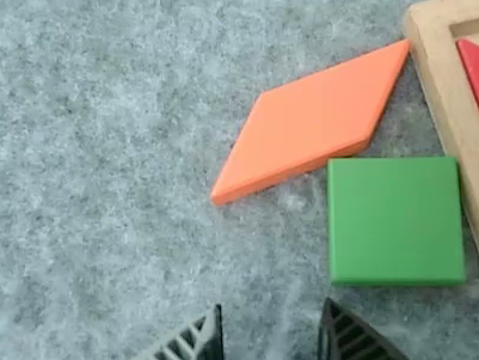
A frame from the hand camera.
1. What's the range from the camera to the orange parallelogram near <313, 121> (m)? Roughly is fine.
about 0.16 metres
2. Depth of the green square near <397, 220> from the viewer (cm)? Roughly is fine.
about 15 centimetres
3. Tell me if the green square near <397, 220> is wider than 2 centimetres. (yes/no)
yes
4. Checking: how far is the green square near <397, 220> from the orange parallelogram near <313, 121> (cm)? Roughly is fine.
about 4 centimetres
